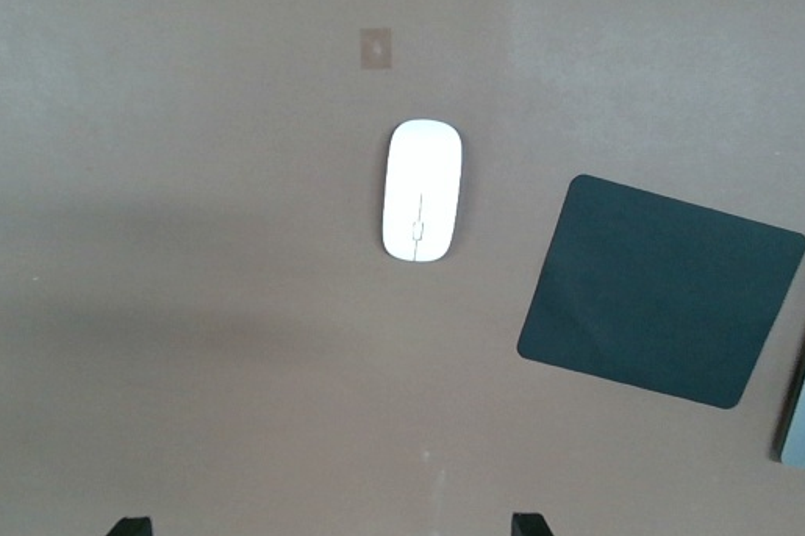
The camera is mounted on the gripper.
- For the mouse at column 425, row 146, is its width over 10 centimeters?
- No.
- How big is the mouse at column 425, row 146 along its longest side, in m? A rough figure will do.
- 0.11 meters.
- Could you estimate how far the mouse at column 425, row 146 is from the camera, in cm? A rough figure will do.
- 47 centimeters.
